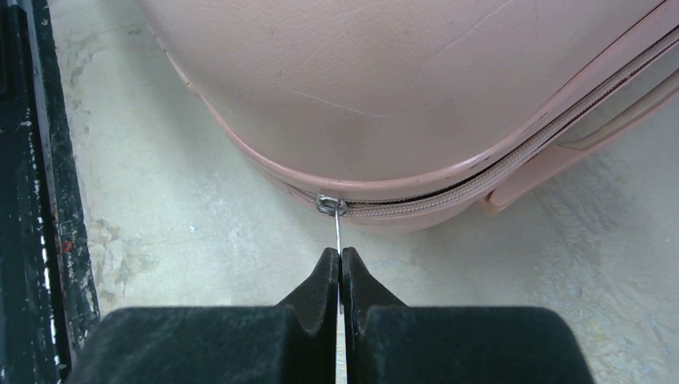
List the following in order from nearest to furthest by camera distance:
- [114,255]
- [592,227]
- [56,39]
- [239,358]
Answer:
[239,358]
[592,227]
[114,255]
[56,39]

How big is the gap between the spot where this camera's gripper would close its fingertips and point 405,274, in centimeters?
12.5

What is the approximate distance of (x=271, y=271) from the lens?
10.87 inches

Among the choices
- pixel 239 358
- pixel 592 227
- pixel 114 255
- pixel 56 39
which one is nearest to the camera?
pixel 239 358

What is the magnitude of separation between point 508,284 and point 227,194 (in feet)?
0.78

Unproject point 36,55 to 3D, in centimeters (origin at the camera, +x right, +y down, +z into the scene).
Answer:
(-37.4, -16.9, 41.6)

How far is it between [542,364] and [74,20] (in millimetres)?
589

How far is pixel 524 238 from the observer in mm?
254

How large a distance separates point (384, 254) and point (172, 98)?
273 mm

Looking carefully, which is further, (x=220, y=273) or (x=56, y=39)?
(x=56, y=39)

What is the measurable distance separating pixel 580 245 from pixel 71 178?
0.45 metres

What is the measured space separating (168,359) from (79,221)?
37.3 centimetres

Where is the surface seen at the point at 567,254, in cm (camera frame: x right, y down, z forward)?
(15.8, 4.3, 24.5)

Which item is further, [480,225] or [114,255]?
[114,255]

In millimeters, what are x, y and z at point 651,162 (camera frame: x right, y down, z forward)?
(229, -24, 257)

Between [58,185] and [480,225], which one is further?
[58,185]

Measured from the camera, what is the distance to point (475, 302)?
245 millimetres

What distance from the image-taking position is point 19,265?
312 mm

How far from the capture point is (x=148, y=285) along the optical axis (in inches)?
11.35

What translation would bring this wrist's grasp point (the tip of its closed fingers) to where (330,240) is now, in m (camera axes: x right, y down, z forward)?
(-0.010, 0.000, 0.132)

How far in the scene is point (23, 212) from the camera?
332mm

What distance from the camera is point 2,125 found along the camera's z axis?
378 mm

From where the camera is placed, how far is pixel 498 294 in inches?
9.59

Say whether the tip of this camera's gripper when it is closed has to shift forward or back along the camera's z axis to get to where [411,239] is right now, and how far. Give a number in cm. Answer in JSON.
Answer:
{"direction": "forward", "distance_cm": 12.1}

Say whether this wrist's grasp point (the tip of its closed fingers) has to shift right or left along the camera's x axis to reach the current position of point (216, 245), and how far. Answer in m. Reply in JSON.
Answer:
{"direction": "left", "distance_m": 0.106}

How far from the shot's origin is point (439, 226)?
267 mm

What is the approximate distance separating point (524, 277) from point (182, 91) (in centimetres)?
36.0
